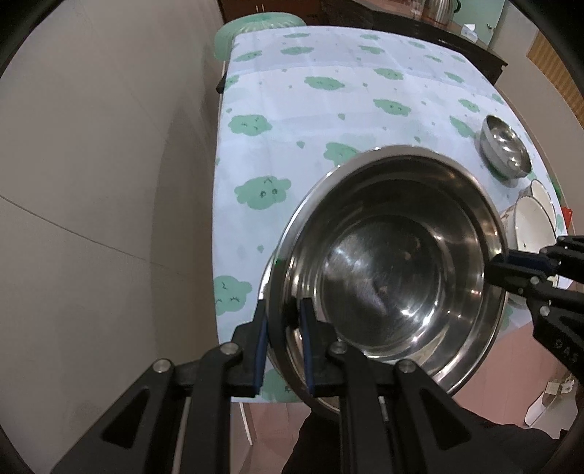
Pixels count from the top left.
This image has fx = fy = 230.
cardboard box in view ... False.
the spot at pixel 118,251 observed depth ... 353 millimetres.
camera-nearest of the large steel bowl at 394,277 and the spot at pixel 173,245 ... The large steel bowl at 394,277.
nearer item, the spot at pixel 339,89 vs the spot at pixel 266,192 ... The spot at pixel 266,192.
